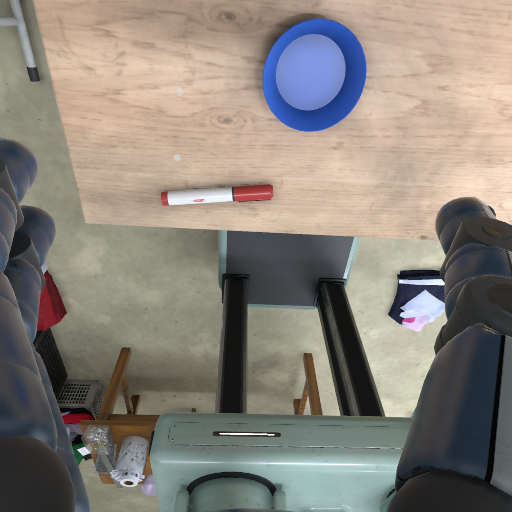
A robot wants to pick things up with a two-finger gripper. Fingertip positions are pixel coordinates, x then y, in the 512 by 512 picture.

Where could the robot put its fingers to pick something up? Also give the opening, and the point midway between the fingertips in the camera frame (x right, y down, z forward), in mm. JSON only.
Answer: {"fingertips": [[216, 178], [219, 206]], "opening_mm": 39, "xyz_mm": [-47, -78, 456]}

